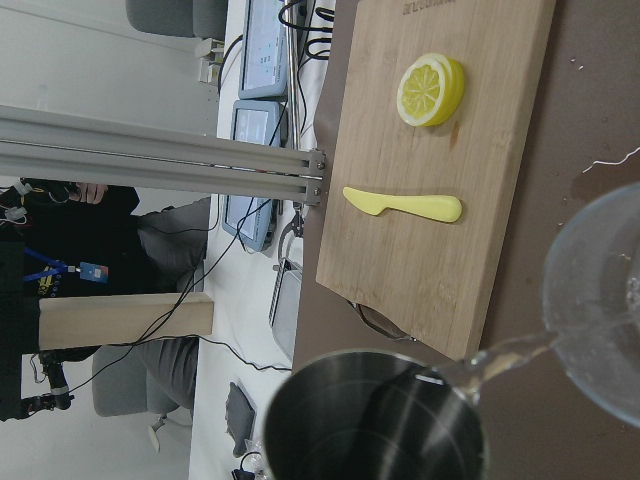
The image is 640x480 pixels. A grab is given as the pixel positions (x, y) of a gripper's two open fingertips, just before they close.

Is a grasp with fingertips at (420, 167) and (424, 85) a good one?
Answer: No

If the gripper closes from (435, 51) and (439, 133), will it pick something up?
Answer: Yes

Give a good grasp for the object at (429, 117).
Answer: [[419, 139], [450, 44]]

